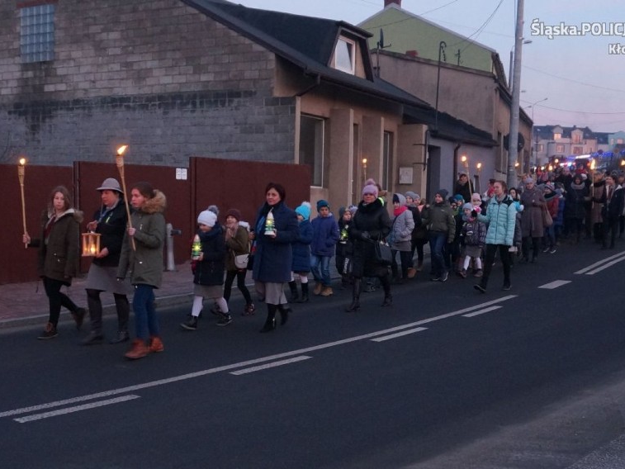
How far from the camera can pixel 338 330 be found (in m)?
10.2

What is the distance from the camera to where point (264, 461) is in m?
5.42

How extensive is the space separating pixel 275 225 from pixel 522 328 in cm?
350

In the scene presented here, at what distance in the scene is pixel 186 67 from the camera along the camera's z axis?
71.4 ft

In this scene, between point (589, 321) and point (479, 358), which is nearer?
point (479, 358)

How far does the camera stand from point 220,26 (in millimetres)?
21080

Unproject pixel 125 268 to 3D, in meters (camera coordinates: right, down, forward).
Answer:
(-1.97, 0.36, 8.49)

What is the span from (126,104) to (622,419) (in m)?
18.9

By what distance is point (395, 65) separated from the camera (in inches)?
1401

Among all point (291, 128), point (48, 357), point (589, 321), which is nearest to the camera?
point (48, 357)

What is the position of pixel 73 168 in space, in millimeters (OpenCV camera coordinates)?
(-4286, -1175, 14377)

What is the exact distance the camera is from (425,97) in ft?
117

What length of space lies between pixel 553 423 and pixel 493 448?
33.5 inches

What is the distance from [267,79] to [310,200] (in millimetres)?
3335

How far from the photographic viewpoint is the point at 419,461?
5436 mm

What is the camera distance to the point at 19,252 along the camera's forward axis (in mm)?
13534

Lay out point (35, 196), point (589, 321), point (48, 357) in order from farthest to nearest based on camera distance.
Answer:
point (35, 196)
point (589, 321)
point (48, 357)

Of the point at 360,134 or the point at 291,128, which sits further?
the point at 360,134

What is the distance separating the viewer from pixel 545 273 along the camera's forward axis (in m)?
16.0

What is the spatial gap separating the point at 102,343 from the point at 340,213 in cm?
629

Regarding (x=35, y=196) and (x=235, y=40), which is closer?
(x=35, y=196)

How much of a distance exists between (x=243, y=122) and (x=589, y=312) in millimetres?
11971

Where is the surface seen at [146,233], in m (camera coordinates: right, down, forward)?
(-1.70, -0.01, 8.22)
